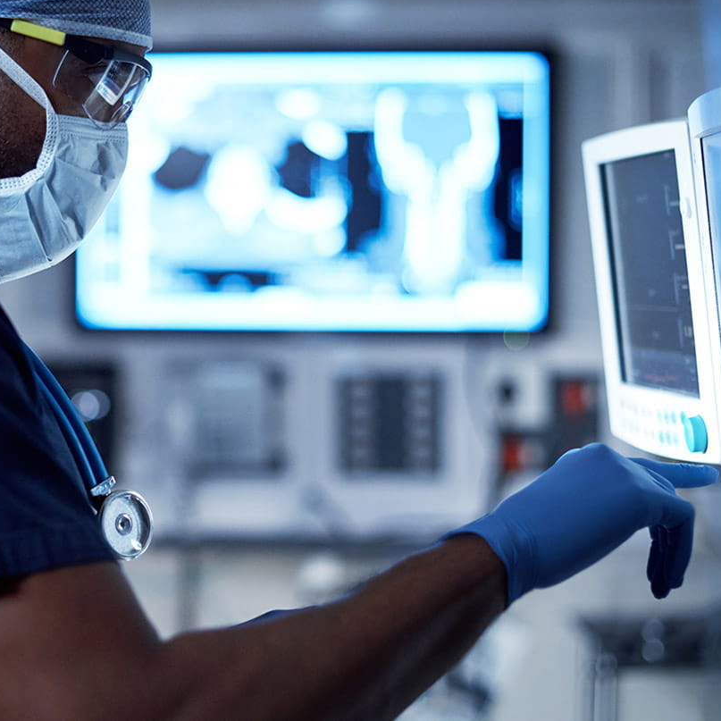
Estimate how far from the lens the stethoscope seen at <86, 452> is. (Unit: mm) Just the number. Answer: 1133
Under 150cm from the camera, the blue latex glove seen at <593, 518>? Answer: yes
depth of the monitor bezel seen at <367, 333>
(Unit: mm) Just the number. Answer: 2466
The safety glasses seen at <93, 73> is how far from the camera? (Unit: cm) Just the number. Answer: 118.2
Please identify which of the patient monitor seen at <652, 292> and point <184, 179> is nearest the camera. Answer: patient monitor seen at <652, 292>
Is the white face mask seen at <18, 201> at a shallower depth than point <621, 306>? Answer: yes
